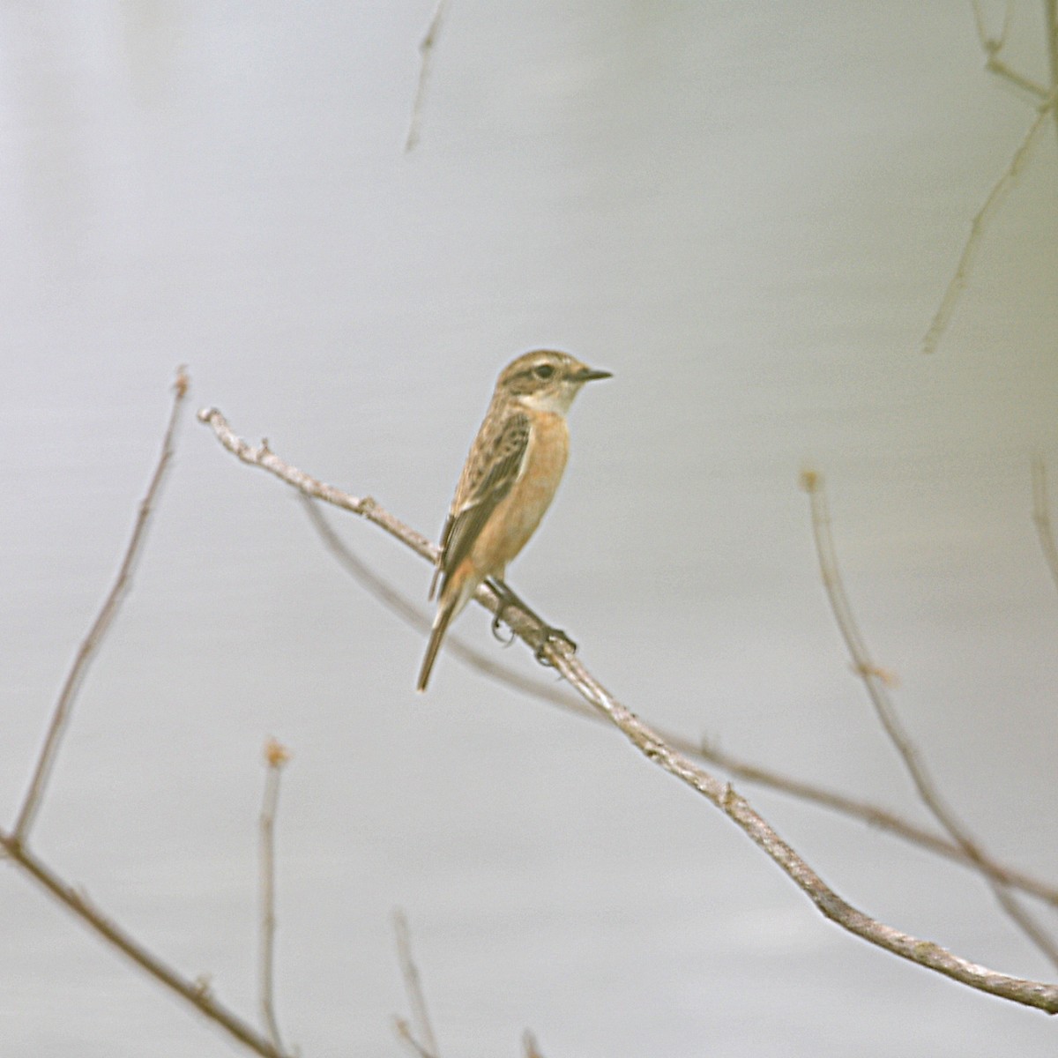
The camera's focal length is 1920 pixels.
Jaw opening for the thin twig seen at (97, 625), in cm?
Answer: 0.4
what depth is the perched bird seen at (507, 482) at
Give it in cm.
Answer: 67.0
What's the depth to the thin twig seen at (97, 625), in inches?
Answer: 24.7
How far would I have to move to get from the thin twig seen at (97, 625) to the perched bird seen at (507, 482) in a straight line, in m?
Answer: 0.148
